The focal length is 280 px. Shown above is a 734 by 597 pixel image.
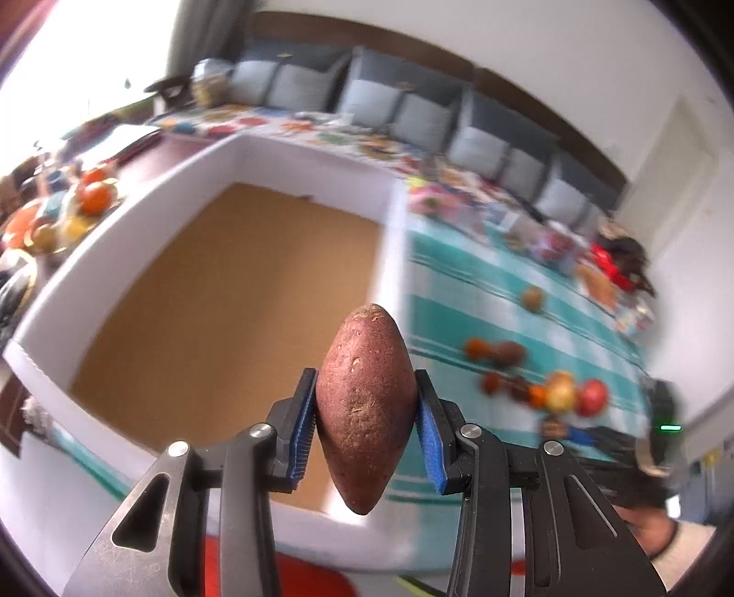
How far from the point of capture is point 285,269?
0.352 meters

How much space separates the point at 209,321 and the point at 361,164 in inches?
12.40

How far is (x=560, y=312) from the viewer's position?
20.70 inches

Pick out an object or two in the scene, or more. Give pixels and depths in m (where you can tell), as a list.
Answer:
- white box (389,239)
- reddish-brown sweet potato (364,403): 0.089 m

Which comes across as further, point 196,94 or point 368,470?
point 196,94

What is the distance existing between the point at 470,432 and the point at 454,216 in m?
0.557

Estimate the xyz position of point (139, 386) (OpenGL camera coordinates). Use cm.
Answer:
(-21.3, -7.8, -19.8)

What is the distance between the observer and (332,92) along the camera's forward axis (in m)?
1.121

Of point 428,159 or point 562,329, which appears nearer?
point 562,329

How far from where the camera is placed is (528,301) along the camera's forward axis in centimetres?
46.9

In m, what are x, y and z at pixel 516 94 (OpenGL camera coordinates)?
(0.815, 1.125, -1.041)

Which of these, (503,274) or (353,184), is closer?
(353,184)

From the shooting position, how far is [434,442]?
2.99 inches

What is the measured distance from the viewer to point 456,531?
0.206m

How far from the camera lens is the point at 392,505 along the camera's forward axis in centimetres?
21.4

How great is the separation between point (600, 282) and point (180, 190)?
108.5 centimetres

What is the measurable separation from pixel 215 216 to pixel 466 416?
442 mm

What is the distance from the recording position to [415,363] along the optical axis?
0.328 m
